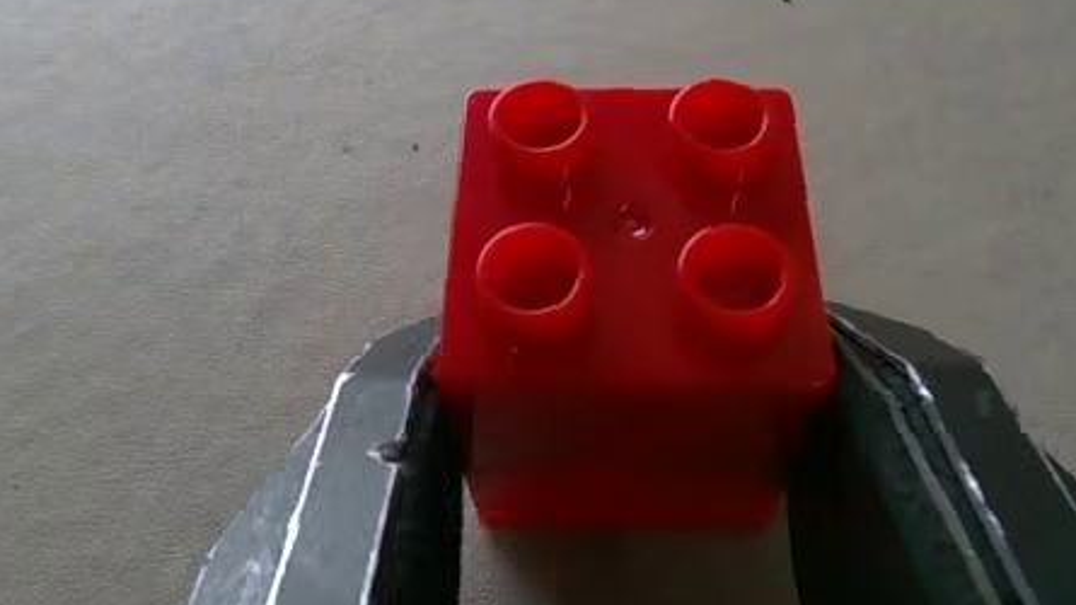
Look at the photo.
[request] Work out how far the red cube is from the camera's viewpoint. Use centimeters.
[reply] It's roughly 7.8 cm from the lens.
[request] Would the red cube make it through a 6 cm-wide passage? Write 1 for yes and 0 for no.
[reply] 1
